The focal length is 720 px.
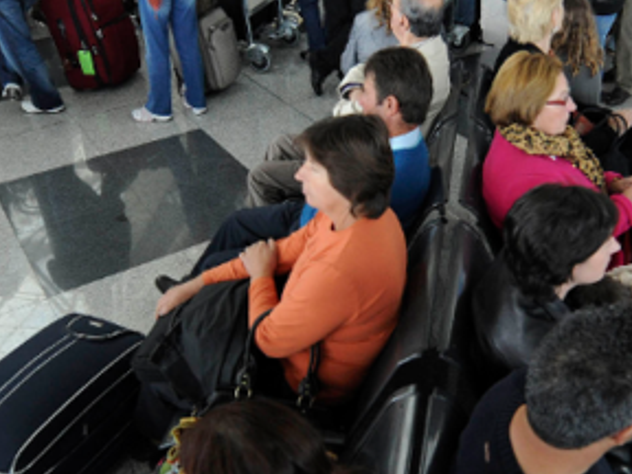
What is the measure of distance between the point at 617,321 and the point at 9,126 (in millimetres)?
4926

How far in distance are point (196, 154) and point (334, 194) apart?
117 inches

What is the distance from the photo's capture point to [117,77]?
5804 millimetres

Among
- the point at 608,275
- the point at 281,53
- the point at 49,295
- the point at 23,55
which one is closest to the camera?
the point at 608,275

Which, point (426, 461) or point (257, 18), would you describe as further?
point (257, 18)

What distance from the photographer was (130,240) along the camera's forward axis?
13.0ft

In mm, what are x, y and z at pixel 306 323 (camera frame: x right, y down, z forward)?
(-12, 238, 1988)

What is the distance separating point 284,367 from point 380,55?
1.13m

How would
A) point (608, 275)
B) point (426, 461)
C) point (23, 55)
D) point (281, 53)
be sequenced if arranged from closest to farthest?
point (426, 461), point (608, 275), point (23, 55), point (281, 53)

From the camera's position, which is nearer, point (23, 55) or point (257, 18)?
point (23, 55)

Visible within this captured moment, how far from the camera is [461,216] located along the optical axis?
2.34m

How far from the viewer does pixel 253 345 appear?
218 centimetres

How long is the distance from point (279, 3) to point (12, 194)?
3172 millimetres

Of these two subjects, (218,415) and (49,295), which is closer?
(218,415)

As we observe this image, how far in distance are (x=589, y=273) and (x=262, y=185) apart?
1.88 metres

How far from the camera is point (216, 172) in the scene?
459 centimetres

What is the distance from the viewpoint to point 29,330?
3.40 metres

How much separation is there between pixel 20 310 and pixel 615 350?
9.82 ft

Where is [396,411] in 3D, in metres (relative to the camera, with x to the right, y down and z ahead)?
(0.19, 0.40, 1.64)

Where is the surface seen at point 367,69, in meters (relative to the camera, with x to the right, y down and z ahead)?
(0.20, -0.59, 2.63)

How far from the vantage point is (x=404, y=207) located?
2.65 metres

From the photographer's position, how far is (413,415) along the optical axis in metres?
1.59

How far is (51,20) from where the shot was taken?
18.4 ft
